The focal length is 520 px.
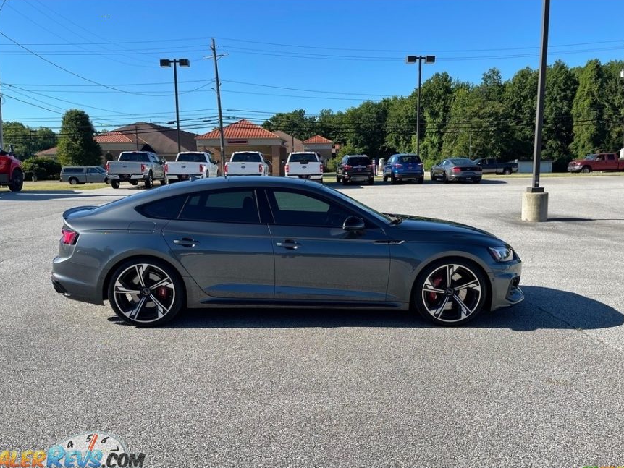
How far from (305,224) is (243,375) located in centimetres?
171

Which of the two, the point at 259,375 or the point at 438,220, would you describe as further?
the point at 438,220

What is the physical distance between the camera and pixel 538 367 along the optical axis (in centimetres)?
405

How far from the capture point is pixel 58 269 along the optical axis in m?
5.12

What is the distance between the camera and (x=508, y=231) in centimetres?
1159

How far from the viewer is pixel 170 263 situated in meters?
4.97

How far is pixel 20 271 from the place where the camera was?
7426 millimetres

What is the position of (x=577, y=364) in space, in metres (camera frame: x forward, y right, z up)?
(4.12, 2.10, -1.03)

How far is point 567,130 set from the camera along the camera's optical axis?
8018 cm

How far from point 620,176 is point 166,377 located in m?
39.4

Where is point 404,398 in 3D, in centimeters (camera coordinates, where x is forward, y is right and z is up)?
(352, 63, -112)

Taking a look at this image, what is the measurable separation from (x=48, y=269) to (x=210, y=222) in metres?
3.90

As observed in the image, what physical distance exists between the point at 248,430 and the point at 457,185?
1085 inches

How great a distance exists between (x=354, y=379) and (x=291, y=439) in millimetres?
941

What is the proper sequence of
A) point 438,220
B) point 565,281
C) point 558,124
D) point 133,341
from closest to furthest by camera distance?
point 133,341 → point 438,220 → point 565,281 → point 558,124

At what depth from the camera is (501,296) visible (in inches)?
200

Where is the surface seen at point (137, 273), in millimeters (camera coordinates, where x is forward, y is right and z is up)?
(5013, -1700, -387)

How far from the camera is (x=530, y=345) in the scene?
4550mm

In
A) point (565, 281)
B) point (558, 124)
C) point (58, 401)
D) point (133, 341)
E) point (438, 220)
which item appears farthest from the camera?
point (558, 124)

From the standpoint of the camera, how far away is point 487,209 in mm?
16222

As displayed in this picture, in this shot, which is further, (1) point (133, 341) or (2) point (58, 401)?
(1) point (133, 341)

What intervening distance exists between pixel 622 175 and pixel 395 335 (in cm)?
4046

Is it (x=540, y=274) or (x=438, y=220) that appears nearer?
(x=438, y=220)
